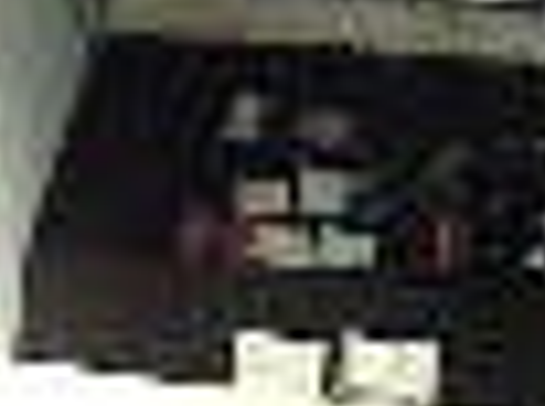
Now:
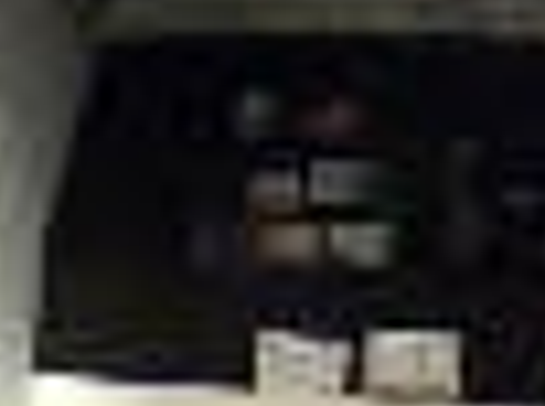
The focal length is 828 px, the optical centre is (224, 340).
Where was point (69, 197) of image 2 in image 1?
[58, 191]
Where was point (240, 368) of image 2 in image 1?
[220, 368]
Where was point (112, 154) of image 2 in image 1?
[104, 150]
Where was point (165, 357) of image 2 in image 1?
[146, 354]
